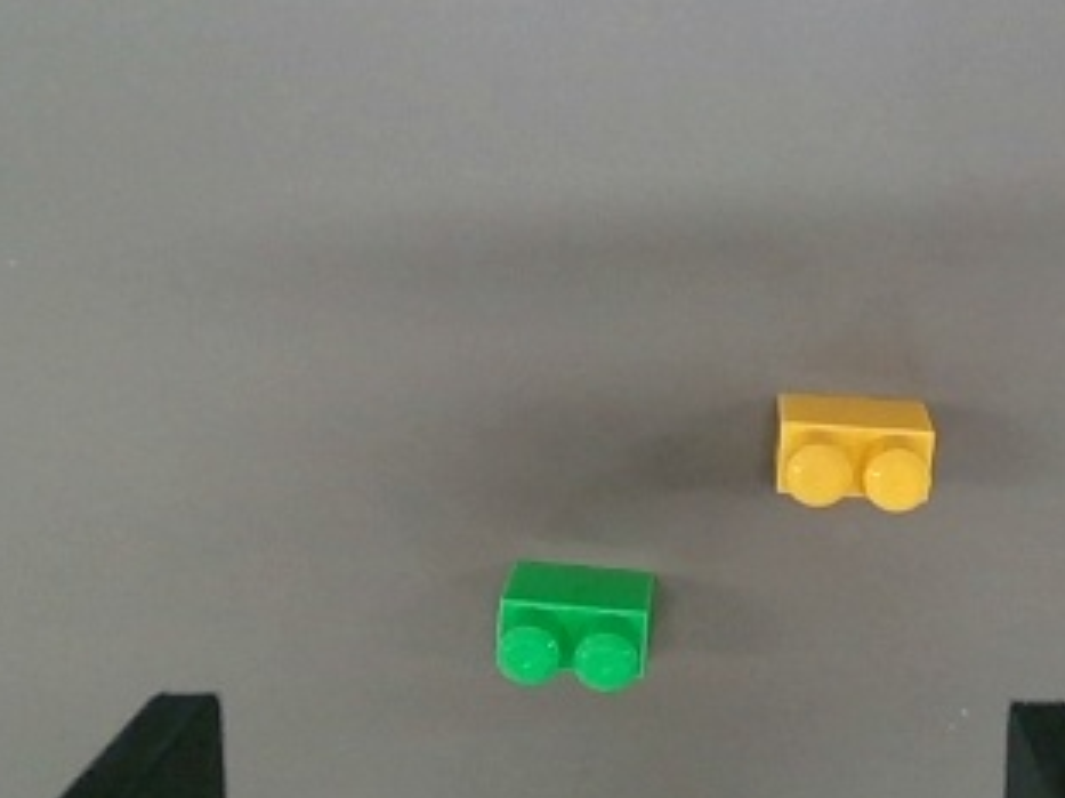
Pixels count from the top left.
Operator: From this photo, how wide is the green brick at (577,621)? Report lengths in cm. A rough figure will do.
Robot: 4 centimetres
Operator: how long the yellow block at (844,443) is? Report lengths in cm. A rough figure will do.
Robot: 6 centimetres
Operator: I'd like the real length of the green brick at (577,621), please. Report lengths in cm. A rough figure will do.
Robot: 6 centimetres
